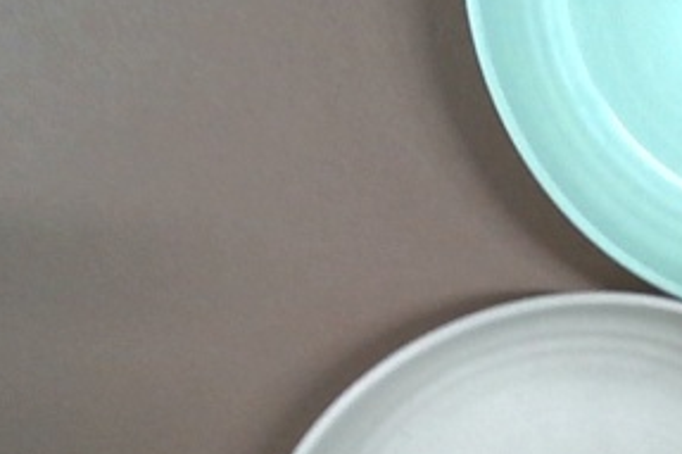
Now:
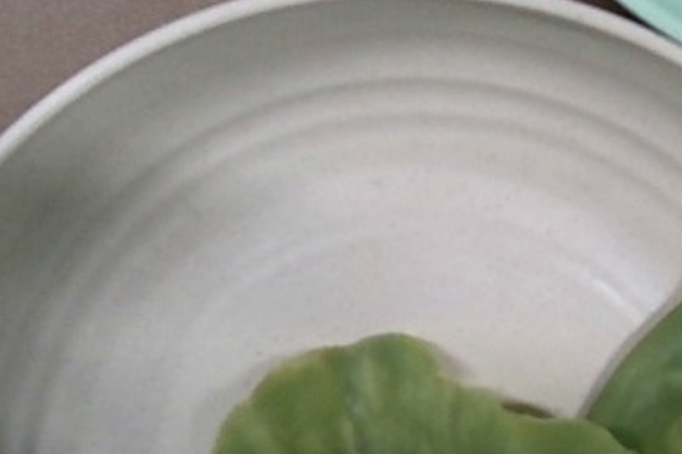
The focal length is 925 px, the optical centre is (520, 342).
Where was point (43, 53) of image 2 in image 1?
[292, 350]
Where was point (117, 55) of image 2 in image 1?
[373, 371]
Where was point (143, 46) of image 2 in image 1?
[388, 363]
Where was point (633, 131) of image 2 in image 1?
[675, 345]
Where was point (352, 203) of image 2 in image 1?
[505, 412]
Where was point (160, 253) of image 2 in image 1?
out of view
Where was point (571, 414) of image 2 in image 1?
out of view
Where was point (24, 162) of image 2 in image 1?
[321, 438]
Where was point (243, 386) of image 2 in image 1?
out of view
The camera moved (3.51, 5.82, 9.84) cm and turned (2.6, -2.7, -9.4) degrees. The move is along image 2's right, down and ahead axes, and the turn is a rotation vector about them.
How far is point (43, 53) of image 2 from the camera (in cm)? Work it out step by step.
Match in image 1: (292, 350)
Lens distortion: small
With the camera's turn undone = (292, 350) rotated by (-2.6, 2.7, 9.4) degrees = (336, 358)
Parallax in y = 358 − 53 = 305 px
Pixels from centre = 358 − 342 = 16 px
Depth = (focal length × move down − pixels from centre × move ahead) ÷ parallax = (925 × 5.82 − 16 × 9.84) ÷ 305 = (5383.5 − 157.44) ÷ 305 = 5226.06 ÷ 305 = 17.1 cm
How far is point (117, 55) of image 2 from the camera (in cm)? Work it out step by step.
Match in image 1: (373, 371)
Lens distortion: small
With the camera's turn undone = (373, 371) rotated by (-2.6, 2.7, 9.4) degrees = (411, 392)
Parallax in y = 392 − 55 = 337 px
Pixels from centre = 392 − 342 = 50 px
Depth = (focal length × move down − pixels from centre × move ahead) ÷ parallax = (925 × 5.82 − 50 × 9.84) ÷ 337 = (5383.5 − 492) ÷ 337 = 4891.5 ÷ 337 = 14.5 cm
